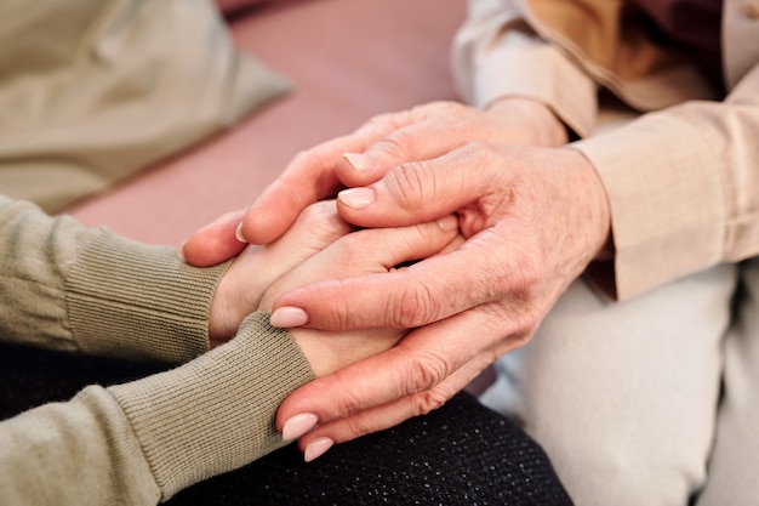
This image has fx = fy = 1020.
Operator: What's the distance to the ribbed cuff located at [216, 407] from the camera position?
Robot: 40.9cm.
